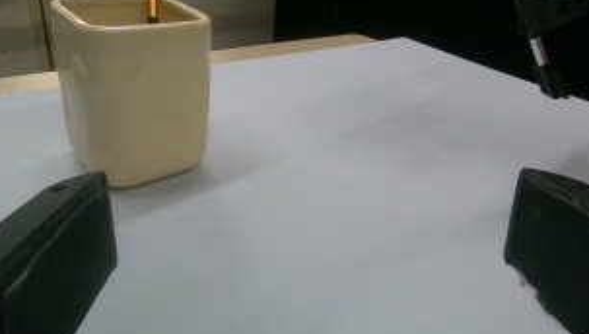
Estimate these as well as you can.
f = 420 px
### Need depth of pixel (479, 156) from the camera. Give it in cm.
39.5

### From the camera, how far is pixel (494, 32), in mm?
1125

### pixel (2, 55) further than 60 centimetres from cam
yes

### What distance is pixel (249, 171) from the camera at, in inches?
12.6

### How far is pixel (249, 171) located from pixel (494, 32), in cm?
104.2

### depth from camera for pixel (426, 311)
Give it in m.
0.230

